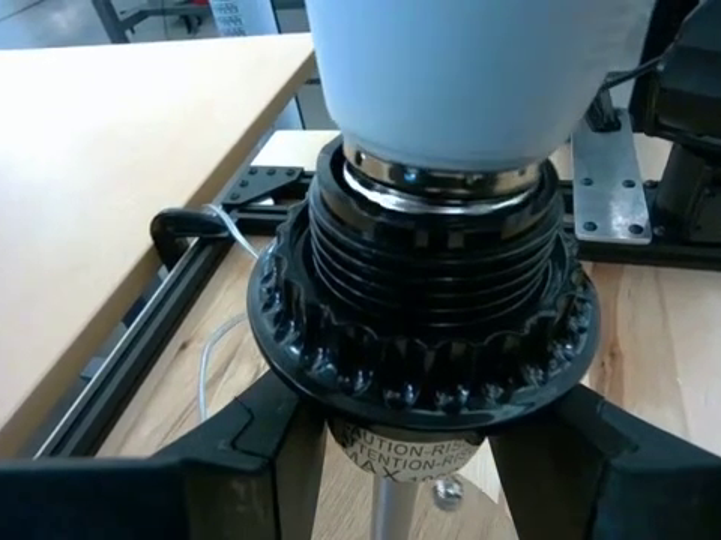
Operator: Find a black ribbed socket. Give the pixel, then the depth in cm.
Robot: (424, 300), 6.4 cm
Operator: depth from camera for the spot at (458, 201)
(Unit: cm)
Robot: around 6.0 cm
